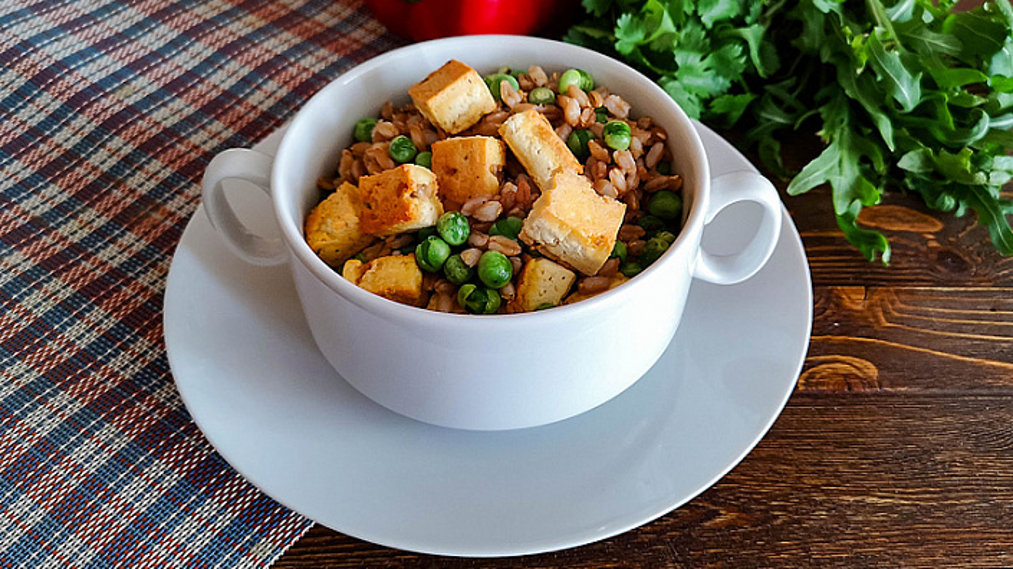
Q1. Camera distance of the food in bowl at 497,193? (in centimeters) Leave out the unit.
A1. 35.3

Q2. From the camera, how far is the bowl handle at 226,213? (in centimeters) Leave out the unit.
A2. 37.0

Q3. From the viewpoint of this shot, is pixel 839,459 under 73 centimeters away? True or false?
A3. true

Q4. How far into the scene is the white saucer, counting from the camera? (in centimeters) Leave out the unit.
A4. 34.1

